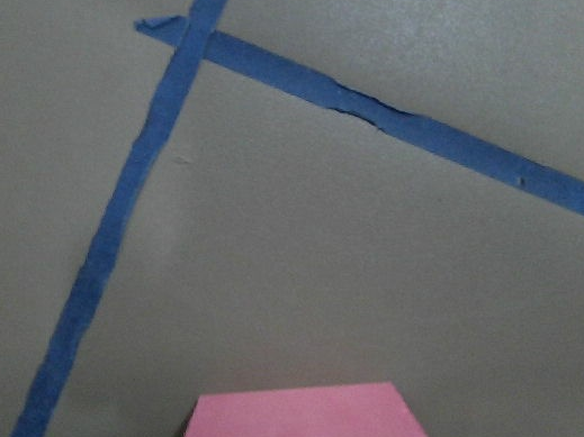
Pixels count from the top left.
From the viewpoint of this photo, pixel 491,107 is 16.6 cm away.
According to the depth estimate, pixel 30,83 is 15.9 cm from the camera.
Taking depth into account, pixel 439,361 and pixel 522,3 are 11.6 cm apart.
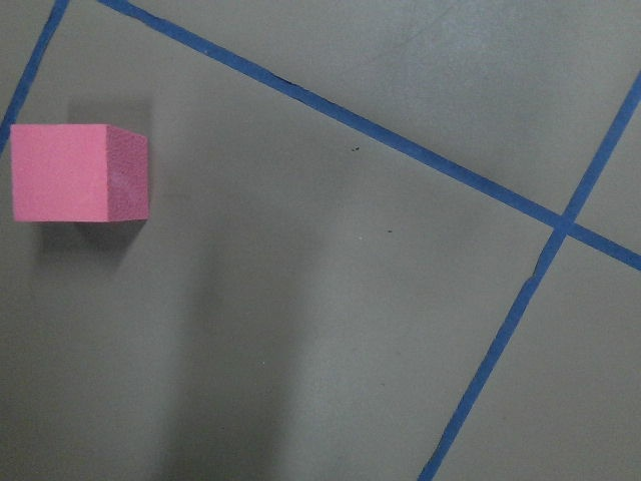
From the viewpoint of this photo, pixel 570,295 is 33.4 cm away.
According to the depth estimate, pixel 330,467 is 35.1 cm from the camera.
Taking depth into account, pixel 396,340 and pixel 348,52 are 21.1 cm apart.
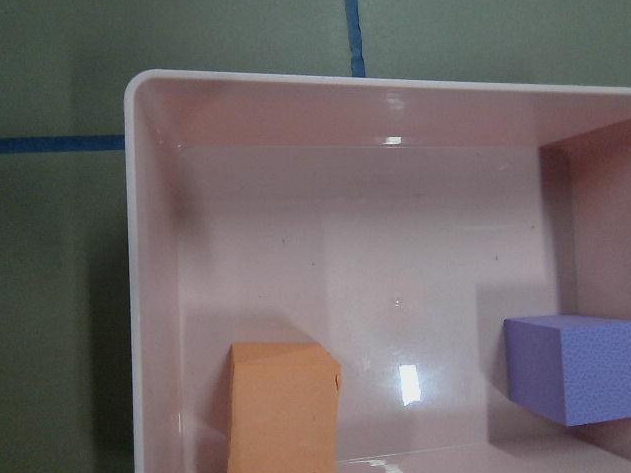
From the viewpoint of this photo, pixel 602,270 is 34.4 cm away.
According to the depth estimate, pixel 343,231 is 33.0 cm from the camera.
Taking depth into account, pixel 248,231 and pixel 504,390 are 22.3 cm apart.
